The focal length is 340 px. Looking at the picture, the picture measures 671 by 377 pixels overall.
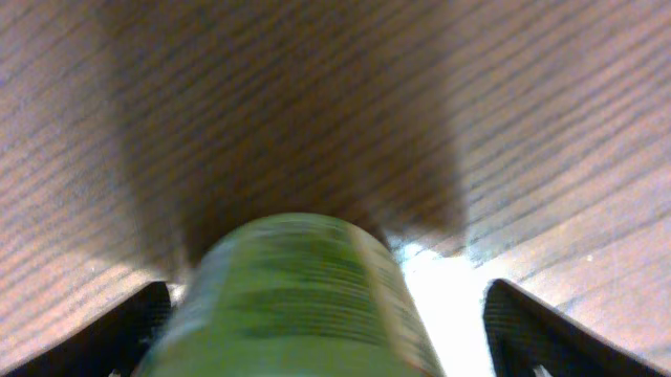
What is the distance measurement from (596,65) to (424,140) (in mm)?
50

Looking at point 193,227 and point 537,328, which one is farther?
point 193,227

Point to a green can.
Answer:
(294,288)

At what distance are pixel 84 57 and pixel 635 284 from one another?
18.4cm

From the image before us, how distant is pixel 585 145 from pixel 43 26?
0.149 meters

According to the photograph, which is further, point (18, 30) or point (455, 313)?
point (455, 313)

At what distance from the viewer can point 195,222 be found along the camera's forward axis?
0.102 m

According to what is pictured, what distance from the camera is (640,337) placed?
12.5 cm

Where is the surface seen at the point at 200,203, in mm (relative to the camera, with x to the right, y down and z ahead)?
(-39, 5, 100)

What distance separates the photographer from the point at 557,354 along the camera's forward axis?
0.067m

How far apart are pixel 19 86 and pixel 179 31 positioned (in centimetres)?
4.5

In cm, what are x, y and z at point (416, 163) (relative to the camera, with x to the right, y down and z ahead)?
(2.5, -0.7, 9.9)

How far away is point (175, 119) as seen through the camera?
92 mm

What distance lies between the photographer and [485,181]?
0.102 m

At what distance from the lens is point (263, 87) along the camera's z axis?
9.0cm

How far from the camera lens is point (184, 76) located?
0.088 metres

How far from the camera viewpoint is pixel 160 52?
3.38 inches
